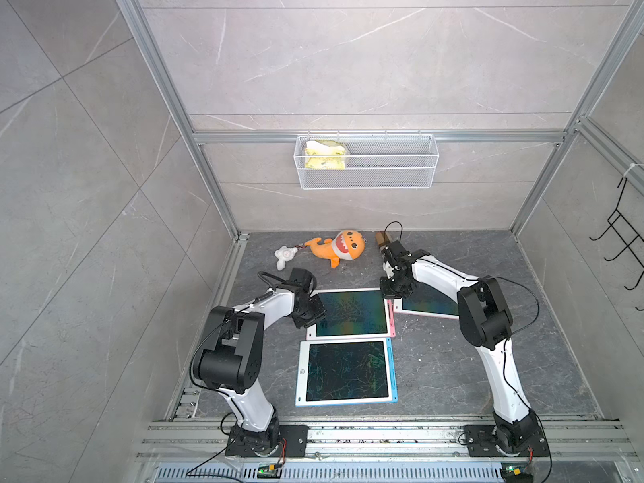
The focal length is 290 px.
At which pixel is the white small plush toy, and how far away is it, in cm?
(283, 254), 110.0 cm
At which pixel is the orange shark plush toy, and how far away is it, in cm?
(346, 244), 107.0 cm
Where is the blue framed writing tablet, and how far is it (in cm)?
(333, 372), 86.0 cm
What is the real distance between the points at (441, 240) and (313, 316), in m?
0.63
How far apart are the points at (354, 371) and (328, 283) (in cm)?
32.9
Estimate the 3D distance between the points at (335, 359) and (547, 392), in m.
0.61
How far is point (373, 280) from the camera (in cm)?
107.3
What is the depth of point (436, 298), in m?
1.01
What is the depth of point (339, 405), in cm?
80.3
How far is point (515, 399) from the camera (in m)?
0.63
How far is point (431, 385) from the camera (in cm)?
83.9
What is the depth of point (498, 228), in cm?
125.9
